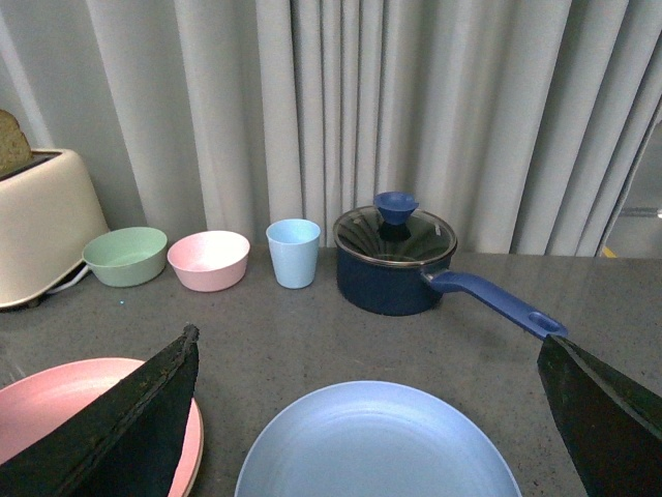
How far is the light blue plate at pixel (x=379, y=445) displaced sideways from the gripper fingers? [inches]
1.4 inches right, approximately.
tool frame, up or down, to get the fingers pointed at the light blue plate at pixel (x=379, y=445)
You'd move down.
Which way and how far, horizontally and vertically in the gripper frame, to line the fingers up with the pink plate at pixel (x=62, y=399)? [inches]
It's 11.0 inches left and 10.3 inches down in the gripper's frame.
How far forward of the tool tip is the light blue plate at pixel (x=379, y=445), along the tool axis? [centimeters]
16.2 centimeters along the approach axis.
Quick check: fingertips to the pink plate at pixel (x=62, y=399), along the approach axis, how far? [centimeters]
Roughly 20.5 centimeters ahead of the tips.
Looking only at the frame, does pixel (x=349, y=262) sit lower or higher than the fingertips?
In the frame, pixel (x=349, y=262) appears higher than the fingertips.
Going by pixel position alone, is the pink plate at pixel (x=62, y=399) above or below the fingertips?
The pink plate at pixel (x=62, y=399) appears below the fingertips in the image.
